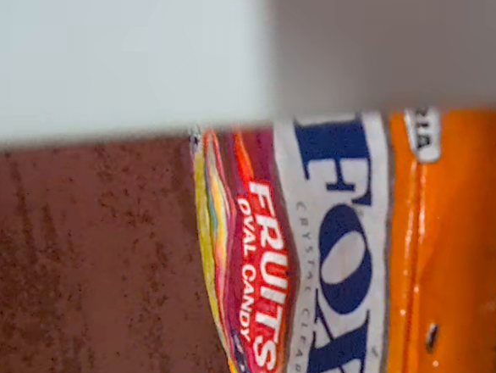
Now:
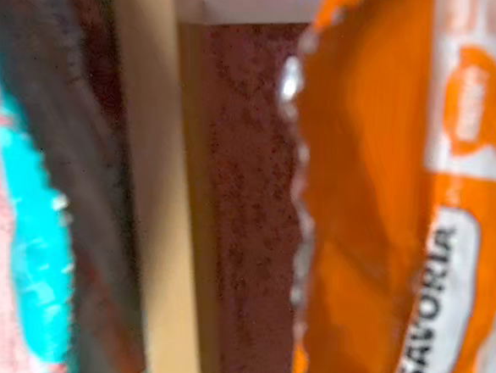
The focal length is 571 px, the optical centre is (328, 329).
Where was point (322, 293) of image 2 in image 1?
moved
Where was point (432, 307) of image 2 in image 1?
moved
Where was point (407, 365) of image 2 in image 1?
moved
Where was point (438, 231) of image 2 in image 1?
moved
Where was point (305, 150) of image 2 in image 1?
moved
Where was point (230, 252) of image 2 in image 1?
out of view
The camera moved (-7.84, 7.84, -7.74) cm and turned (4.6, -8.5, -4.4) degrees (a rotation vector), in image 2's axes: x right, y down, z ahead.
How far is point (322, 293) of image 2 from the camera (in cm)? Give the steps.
Match in image 1: it moved, so can't triangulate
Depth ≈ 7.3 cm
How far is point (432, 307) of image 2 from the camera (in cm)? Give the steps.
Match in image 1: it moved, so can't triangulate
Depth ≈ 7.9 cm
